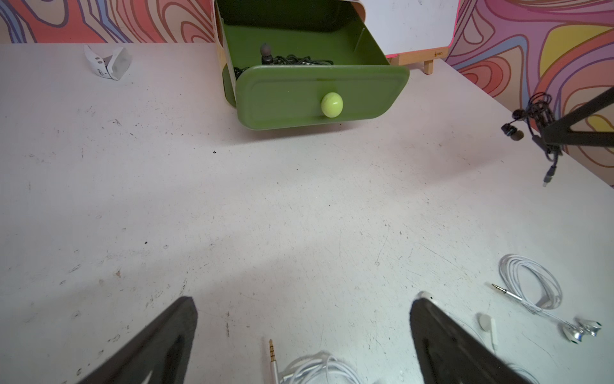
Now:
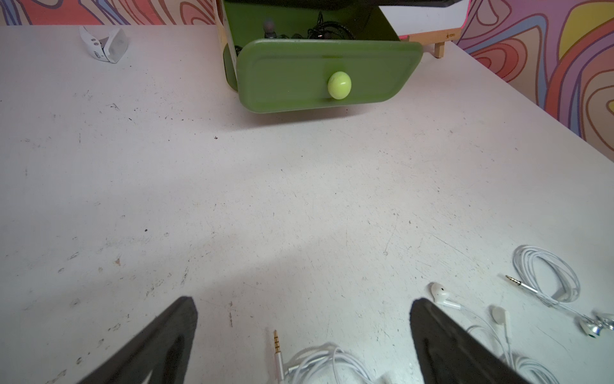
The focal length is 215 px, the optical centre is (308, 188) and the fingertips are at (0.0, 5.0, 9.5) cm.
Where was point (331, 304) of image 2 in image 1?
[325, 314]
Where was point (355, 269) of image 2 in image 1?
[348, 279]
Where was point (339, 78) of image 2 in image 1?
[331, 98]
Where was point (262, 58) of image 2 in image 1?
[260, 81]
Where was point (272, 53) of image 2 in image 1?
[269, 77]
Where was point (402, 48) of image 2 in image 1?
[390, 71]
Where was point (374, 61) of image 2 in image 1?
[364, 83]
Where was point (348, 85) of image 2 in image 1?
[340, 105]
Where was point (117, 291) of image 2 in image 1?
[117, 302]
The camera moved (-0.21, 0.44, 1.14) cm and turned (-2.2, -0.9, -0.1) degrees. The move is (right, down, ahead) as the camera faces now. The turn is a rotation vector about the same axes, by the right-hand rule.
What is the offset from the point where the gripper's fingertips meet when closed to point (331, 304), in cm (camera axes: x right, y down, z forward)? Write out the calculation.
Match in image 1: (325, 314)
Lens distortion: small
Corrected for the turn = (325, 314) rotated by (2.2, 0.9, 0.1) degrees = (328, 303)
Parallax in x = 328 - 331 = -3 px, too small to triangulate
Estimated depth ≈ 19.8 cm
Right of the camera ≈ 2.2 cm
Down from the camera ≈ 10.0 cm
From the fingertips = (right, down, depth) - fingertips = (2.2, 10.0, 19.8) - (0.0, 5.0, 9.5) = (2.2, 5.0, 10.3) cm
Between the fingers? no
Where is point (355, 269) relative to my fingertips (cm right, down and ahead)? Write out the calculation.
Match in image 1: (348, 279)
Lens distortion: small
Corrected for the turn = (348, 279) rotated by (2.2, 0.9, 0.1) degrees = (351, 270)
Parallax in x = 351 - 355 = -4 px, too small to triangulate
Estimated depth ≈ 22.0 cm
Right of the camera ≈ 4.8 cm
Down from the camera ≈ 7.7 cm
From the fingertips = (right, down, depth) - fingertips = (4.8, 7.7, 22.0) - (0.0, 5.0, 9.5) = (4.8, 2.7, 12.5) cm
Between the fingers? no
